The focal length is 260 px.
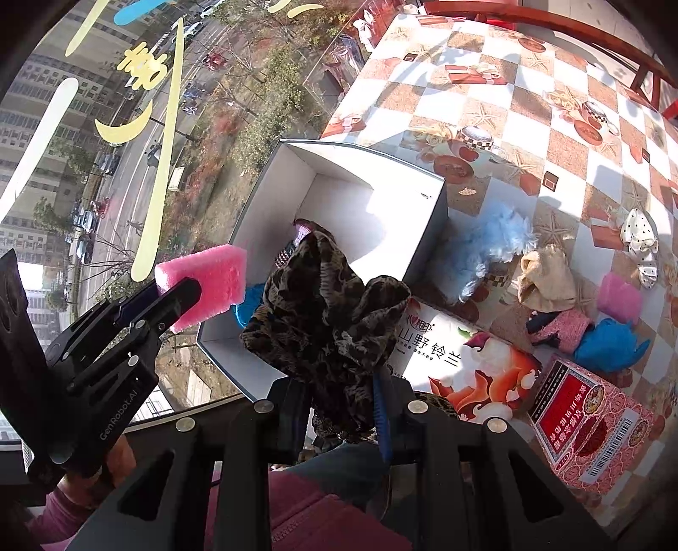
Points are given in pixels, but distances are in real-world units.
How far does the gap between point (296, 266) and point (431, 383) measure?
0.184 meters

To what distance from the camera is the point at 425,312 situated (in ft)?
0.759

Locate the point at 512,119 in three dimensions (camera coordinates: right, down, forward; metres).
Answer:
(0.237, -0.235, 0.246)

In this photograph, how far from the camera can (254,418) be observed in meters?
0.071

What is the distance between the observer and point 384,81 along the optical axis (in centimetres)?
32.4

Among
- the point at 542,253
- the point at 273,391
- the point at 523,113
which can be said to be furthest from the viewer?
the point at 523,113

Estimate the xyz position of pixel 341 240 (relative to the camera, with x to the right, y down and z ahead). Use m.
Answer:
(-0.001, -0.064, 0.339)

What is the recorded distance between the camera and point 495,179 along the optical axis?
0.262 meters

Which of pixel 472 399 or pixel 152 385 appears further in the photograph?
pixel 472 399

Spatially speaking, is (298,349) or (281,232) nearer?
(298,349)

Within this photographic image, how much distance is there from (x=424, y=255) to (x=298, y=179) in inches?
8.11

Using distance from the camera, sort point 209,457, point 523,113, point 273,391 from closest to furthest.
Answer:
point 209,457 → point 273,391 → point 523,113

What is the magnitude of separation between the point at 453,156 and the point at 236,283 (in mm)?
296

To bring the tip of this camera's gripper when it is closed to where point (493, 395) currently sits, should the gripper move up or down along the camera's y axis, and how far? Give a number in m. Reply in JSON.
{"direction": "down", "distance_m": 0.060}

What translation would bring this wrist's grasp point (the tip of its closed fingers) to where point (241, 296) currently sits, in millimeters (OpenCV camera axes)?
(-80, -31, 66)

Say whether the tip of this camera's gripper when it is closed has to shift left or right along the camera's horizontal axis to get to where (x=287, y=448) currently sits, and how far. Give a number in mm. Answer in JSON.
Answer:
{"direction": "left", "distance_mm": 17}

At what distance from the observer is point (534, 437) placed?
0.217 metres

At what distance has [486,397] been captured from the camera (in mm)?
199

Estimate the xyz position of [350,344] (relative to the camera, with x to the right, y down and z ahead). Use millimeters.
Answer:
(3, 21, 101)

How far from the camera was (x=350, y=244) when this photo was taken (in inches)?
13.12

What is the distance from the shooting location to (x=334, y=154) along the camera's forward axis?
0.891 feet

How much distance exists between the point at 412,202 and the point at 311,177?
0.155 metres

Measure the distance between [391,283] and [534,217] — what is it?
0.261 meters

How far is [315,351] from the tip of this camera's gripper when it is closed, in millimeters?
30

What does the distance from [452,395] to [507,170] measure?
27.2 cm

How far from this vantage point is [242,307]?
315mm

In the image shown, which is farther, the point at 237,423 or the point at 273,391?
the point at 273,391
